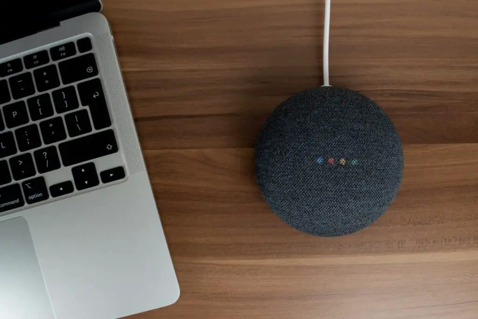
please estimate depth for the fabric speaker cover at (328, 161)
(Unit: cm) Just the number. 41.0
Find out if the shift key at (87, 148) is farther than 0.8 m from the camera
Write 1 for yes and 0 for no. 0
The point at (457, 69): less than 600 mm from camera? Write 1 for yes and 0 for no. 1
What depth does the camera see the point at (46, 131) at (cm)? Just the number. 45.6
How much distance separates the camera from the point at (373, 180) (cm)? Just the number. 41.3
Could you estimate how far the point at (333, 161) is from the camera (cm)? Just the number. 41.0
